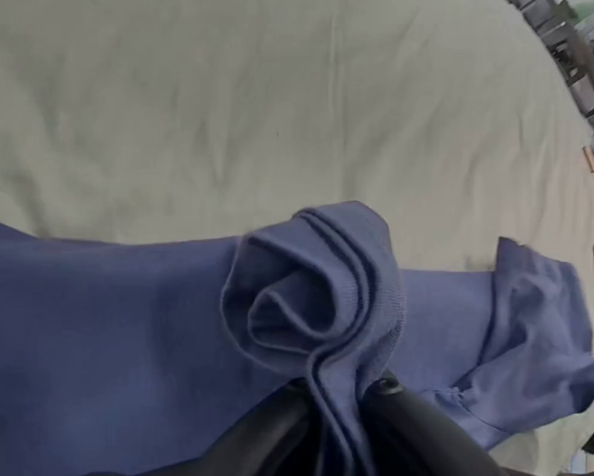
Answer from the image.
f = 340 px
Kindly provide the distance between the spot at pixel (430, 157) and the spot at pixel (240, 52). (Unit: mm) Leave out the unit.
164
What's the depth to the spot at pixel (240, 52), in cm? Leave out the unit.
18.7
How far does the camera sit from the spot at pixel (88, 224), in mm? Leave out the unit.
126
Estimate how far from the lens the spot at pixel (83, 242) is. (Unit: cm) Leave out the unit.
12.7
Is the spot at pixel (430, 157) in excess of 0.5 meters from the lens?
no
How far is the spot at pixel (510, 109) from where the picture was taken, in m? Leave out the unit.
0.385
